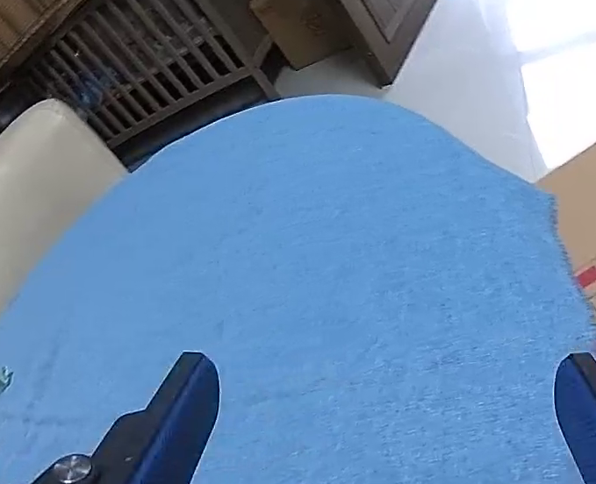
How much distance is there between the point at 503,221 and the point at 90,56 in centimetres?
231.6

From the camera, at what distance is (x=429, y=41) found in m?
1.825

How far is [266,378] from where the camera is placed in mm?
366

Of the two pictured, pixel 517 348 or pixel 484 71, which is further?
pixel 484 71

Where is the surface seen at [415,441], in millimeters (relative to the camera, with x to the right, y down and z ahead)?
(60, 107, 269)

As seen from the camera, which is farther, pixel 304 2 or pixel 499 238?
pixel 304 2

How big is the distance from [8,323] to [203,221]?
17.28 inches

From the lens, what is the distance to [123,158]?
2656 mm

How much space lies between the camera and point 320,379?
337mm

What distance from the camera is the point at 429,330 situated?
0.310 meters

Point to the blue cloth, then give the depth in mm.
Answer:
(314, 319), 375 mm

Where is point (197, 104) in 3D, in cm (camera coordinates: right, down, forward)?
(-45.8, -60.4, 233.5)

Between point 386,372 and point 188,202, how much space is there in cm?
37.9

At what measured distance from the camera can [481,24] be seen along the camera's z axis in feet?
5.597

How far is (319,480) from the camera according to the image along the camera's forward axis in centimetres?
28.9

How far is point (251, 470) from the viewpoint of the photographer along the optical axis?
32.1 cm

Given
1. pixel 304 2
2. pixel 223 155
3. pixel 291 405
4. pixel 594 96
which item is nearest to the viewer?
pixel 291 405

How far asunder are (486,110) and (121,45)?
1.563 m
